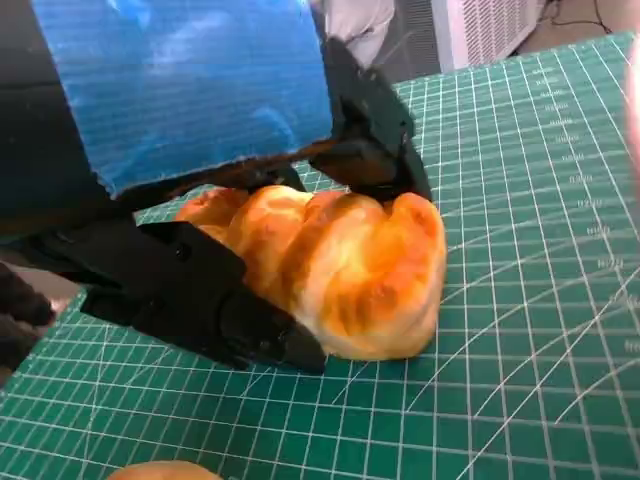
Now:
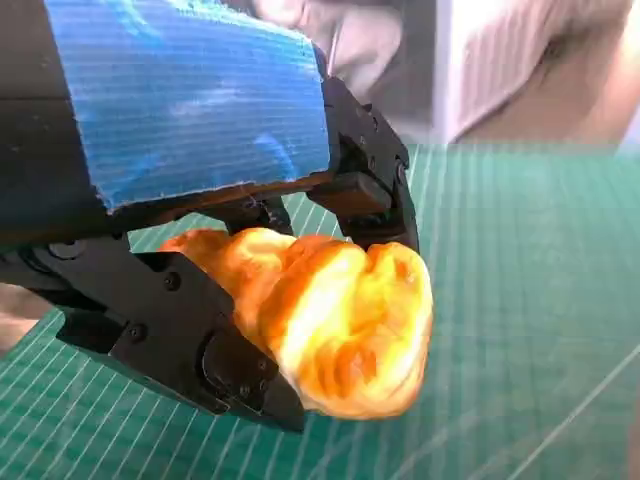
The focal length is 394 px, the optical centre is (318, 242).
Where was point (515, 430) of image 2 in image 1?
[555, 315]
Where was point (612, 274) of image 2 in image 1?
out of view
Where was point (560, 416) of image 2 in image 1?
[605, 291]
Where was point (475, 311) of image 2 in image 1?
[494, 210]
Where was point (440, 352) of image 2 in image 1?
[461, 256]
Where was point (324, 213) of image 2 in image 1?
hidden
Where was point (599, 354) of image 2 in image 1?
out of view
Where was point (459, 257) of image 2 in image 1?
[470, 164]
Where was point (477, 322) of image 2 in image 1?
[498, 220]
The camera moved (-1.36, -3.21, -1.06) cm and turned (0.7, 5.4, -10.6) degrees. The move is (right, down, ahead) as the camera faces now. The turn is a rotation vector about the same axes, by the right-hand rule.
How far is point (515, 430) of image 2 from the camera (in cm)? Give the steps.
In image 1: (555, 315)
Lens distortion: small
Without the rotation = (555, 315) rotated by (-0.7, -5.4, 10.6) degrees = (491, 354)
Parallax in y = 354 - 430 = -76 px
Pixels from centre = 354 - 242 = 112 px
Depth = (focal length × move down - pixels from centre × move ahead) / parallax = (394 × (-3.21) - 112 × (-1.06)) / (-76) = (-1264.74 - (-118.72)) / (-76) = -1146.02 / (-76) = 15.1 cm
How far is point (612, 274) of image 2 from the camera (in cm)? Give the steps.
In image 1: out of view, so can't triangulate
Depth ≈ 19.1 cm
